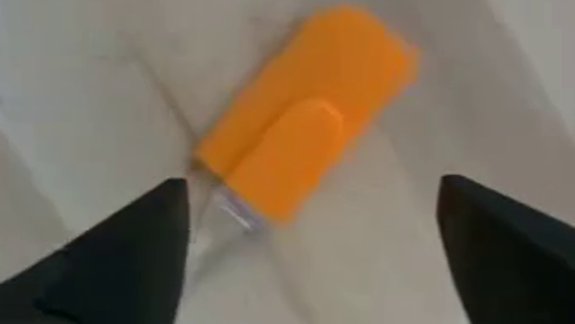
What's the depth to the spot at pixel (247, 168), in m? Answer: 0.147 m.
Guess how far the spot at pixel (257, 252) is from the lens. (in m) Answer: 0.158 m.
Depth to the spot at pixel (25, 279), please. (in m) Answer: 0.069 m.
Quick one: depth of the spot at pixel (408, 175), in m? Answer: 0.154 m.
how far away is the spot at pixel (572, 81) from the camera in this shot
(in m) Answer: 0.149 m.
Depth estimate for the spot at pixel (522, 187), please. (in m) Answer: 0.155 m.
